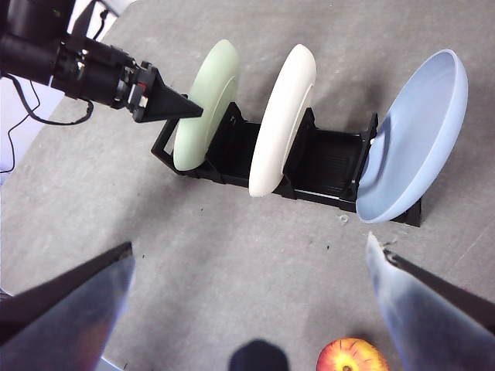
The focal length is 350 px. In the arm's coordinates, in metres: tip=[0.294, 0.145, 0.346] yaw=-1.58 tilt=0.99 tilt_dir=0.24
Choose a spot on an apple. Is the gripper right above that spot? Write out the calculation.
Apple: pixel (352, 358)
Where the gripper would land: (345, 350)
Offset right in the picture ≈ 0.005 m
Offset up in the picture ≈ -0.007 m
Picture right, in the arm's axes = (cos(yaw), sin(yaw)) = (cos(-1.58), sin(-1.58)) = (-0.009, -1.000)
Picture up, in the arm's axes = (-sin(yaw), cos(yaw)) = (1.000, -0.009)
Move = offset right × picture right + offset up × picture up = 0.005 × (-0.009, -1.000) + (-0.007) × (1.000, -0.009) = (-0.007, -0.005) m
New position = tip + move = (0.294, 0.145) + (-0.007, -0.005) = (0.287, 0.140) m
Distance to move = √((-0.007)² + (-0.005)²) = 0.009 m
Lined up (within 0.02 m)? 0.009 < 0.02, so yes
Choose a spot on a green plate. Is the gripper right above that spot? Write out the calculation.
Green plate: pixel (207, 101)
Where the gripper would land: (345, 350)
Offset right in the picture ≈ -0.122 m
Offset up in the picture ≈ 0.277 m
Picture right, in the arm's axes = (cos(yaw), sin(yaw)) = (cos(-1.58), sin(-1.58)) = (-0.009, -1.000)
Picture up, in the arm's axes = (-sin(yaw), cos(yaw)) = (1.000, -0.009)
Move = offset right × picture right + offset up × picture up = -0.122 × (-0.009, -1.000) + 0.277 × (1.000, -0.009) = (0.278, 0.120) m
New position = tip + move = (0.294, 0.145) + (0.278, 0.120) = (0.572, 0.265) m
Distance to move = √(0.278² + 0.120²) = 0.303 m
Lined up (within 0.02 m)? 0.303 ≥ 0.02, so no
